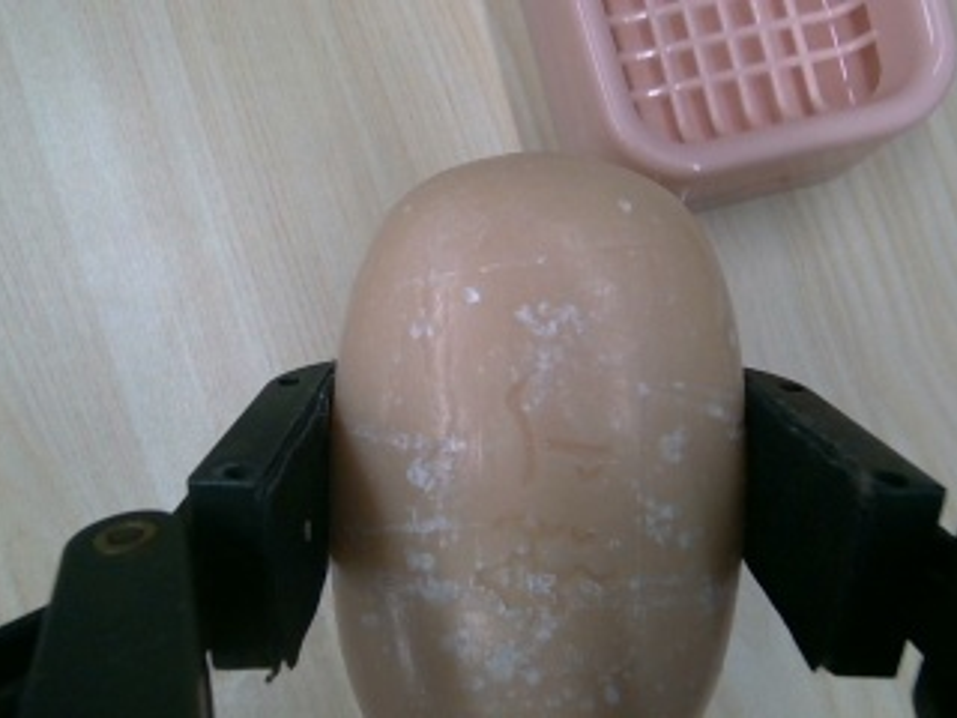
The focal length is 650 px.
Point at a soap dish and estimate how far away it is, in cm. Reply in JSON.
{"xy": [737, 97], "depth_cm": 15.5}
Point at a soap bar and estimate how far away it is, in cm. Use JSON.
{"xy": [539, 441], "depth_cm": 7.2}
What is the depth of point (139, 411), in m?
0.163
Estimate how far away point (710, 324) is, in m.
0.080
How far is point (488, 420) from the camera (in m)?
0.072
